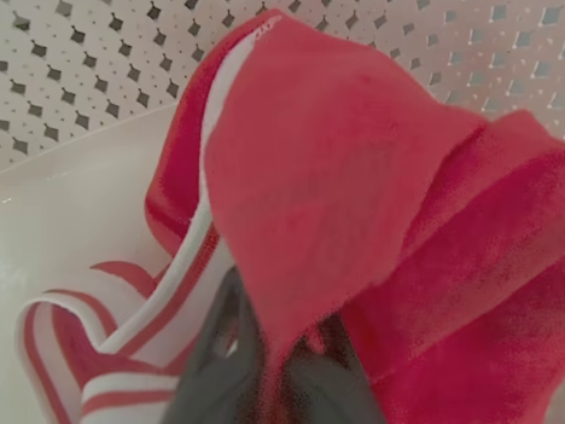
- Estimate the distance between the camera and point (5, 61).
Options: 0.16 metres | 0.06 metres | 0.09 metres | 0.03 metres
- 0.16 metres
- how far away is point (50, 86) from the camera in this shot
Options: 0.09 metres | 0.04 metres | 0.17 metres
- 0.17 metres
- Estimate, in the real 3D scene, the distance from point (103, 121) to point (50, 86).
- 0.03 metres
- Is it point (100, 42) or point (103, 121) that's closer to the camera?
Options: point (103, 121) | point (100, 42)
- point (100, 42)
- Give the depth of point (86, 18) relative to the camera.
Options: 0.16 metres | 0.25 metres
- 0.16 metres
- I want to know how far point (231, 13) is from the camera.
Options: 0.18 metres | 0.26 metres | 0.38 metres
- 0.18 metres
- What distance separates point (5, 61) from point (231, 13)?
Options: 0.03 metres | 0.06 metres | 0.05 metres
- 0.06 metres
- In the actual world, point (86, 18) is how far from point (100, 42)?
- 0.01 metres
